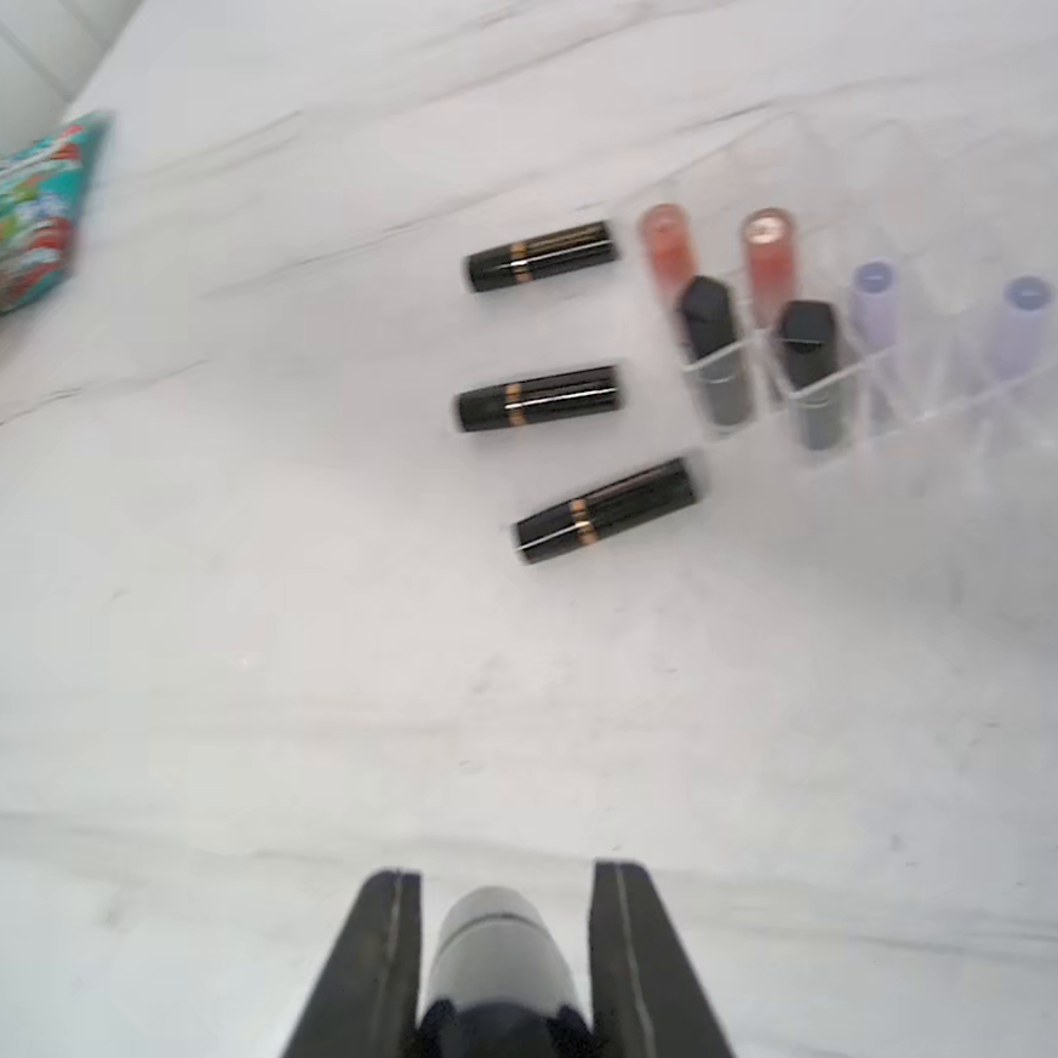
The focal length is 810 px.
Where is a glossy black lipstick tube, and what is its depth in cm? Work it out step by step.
Pixel: (605, 512)
Edge pixels: (518, 545), (690, 478)
Span in pixels = sqrt((690 - 518)^2 + (545 - 478)^2) = 185 px
True span: about 7.9 cm
Distance from the camera = focal length * true span / span in pixels = 810 * 7.9 / 185 = 34.6 cm
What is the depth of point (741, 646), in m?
0.319
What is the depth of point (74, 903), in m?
0.381
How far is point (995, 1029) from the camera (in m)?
0.248
